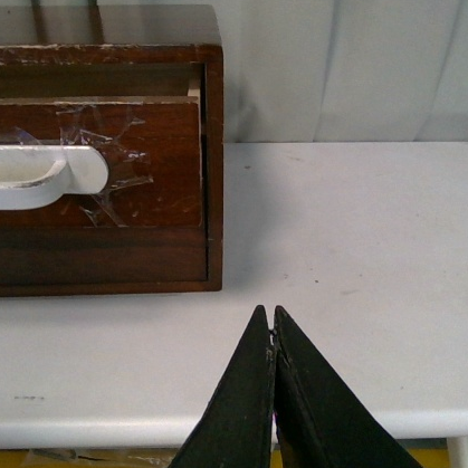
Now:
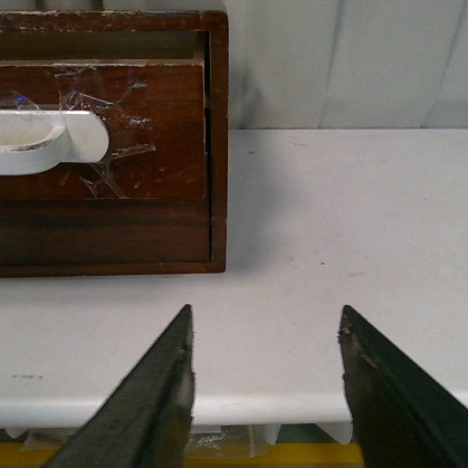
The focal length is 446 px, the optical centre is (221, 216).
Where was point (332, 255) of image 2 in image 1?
[326, 272]
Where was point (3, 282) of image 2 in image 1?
[5, 301]
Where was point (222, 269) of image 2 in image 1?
[219, 288]
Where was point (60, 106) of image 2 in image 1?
[61, 141]
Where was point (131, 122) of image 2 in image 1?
[129, 156]
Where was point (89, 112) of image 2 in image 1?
[89, 147]
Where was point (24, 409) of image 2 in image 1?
[26, 430]
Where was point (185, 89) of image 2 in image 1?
[182, 125]
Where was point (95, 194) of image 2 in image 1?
[95, 223]
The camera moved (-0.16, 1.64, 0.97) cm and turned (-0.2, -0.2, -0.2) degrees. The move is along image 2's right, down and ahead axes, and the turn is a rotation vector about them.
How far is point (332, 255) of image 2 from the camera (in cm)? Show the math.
Match in image 1: (326, 272)
Lens distortion: small
Corrected for the turn = (326, 272) rotated by (0.2, 0.2, 0.2) degrees = (327, 271)
Disparity in y = 271 - 255 = 16 px
Pixels from centre = 271 - 216 = 55 px
Depth = (focal length × move down - pixels from centre × move ahead) / disparity = (446 × 1.64 - 55 × 0.97) / 16 = (731.44 - 53.35) / 16 = 678.09 / 16 = 42.4 cm
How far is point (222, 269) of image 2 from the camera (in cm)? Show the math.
Match in image 1: (219, 288)
Lens distortion: small
Corrected for the turn = (219, 288) rotated by (0.2, 0.2, 0.2) degrees = (220, 286)
Disparity in y = 286 - 269 = 17 px
Pixels from centre = 286 - 216 = 70 px
Depth = (focal length × move down - pixels from centre × move ahead) / disparity = (446 × 1.64 - 70 × 0.97) / 17 = (731.44 - 67.9) / 17 = 663.54 / 17 = 39.0 cm
